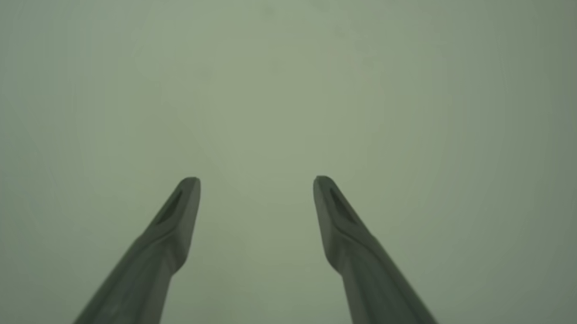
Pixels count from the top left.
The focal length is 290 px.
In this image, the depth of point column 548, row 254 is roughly 38.5 centimetres.
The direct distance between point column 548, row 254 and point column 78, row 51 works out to 67.8 centimetres.
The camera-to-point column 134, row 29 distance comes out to 35.2 centimetres.
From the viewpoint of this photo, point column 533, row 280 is 39.3 centimetres away.
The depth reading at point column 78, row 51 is 35.7 centimetres.
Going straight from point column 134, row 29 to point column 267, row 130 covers 21.0 centimetres.
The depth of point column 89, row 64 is 35.9 centimetres.
